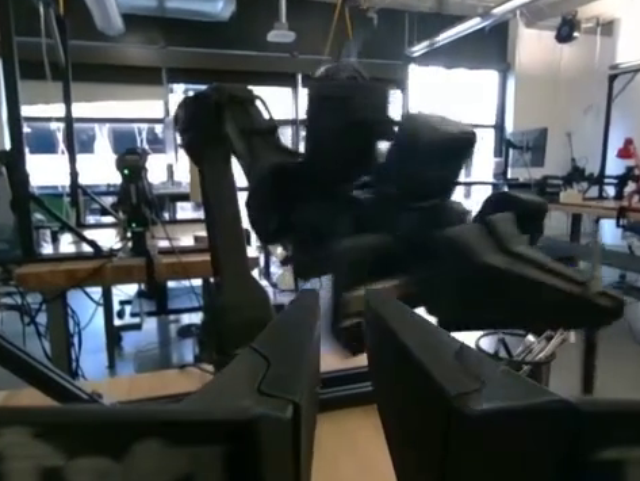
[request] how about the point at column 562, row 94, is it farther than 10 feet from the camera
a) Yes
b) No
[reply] a)
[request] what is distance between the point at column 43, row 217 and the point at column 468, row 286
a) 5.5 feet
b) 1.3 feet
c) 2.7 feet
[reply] a)
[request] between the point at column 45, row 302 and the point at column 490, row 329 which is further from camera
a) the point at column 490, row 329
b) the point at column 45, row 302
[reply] b)
